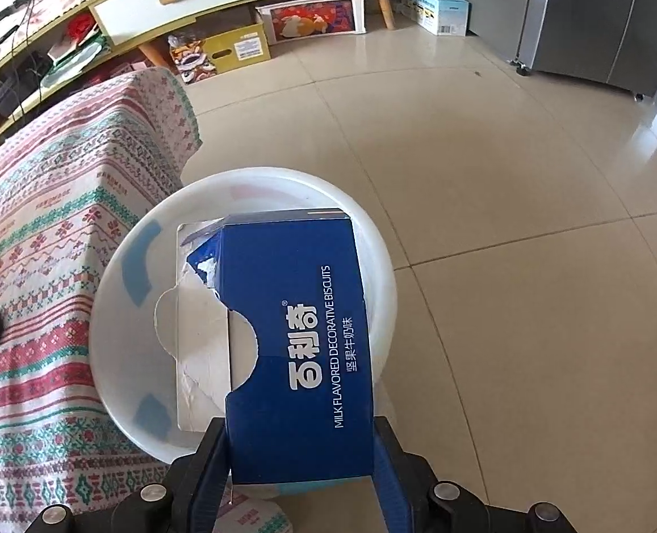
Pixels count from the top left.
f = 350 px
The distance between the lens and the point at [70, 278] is 7.5 inches.
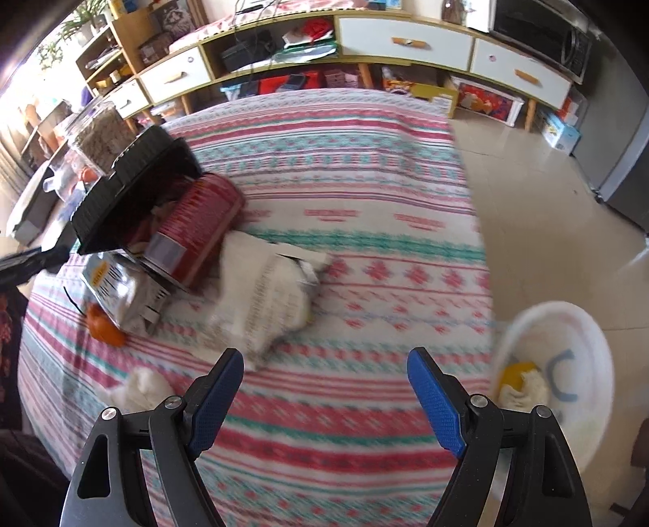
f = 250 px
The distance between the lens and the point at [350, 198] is 7.5 inches.
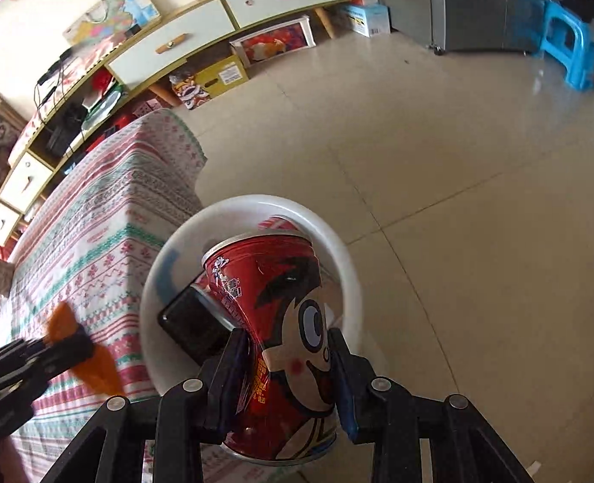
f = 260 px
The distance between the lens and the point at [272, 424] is 2.8 inches.
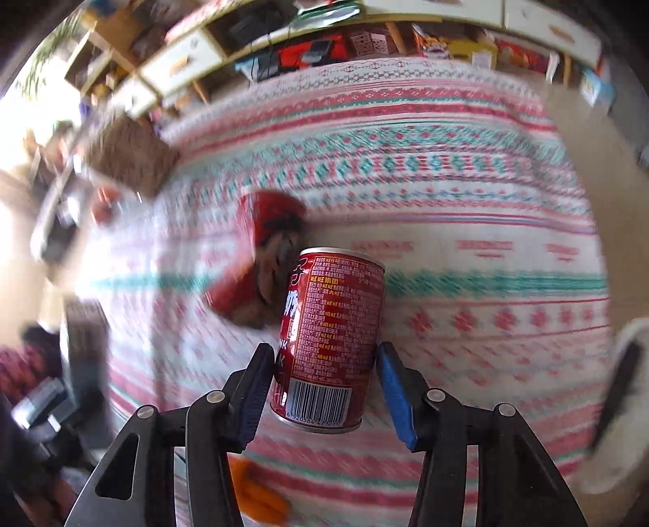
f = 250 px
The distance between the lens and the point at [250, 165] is 8.0 inches.
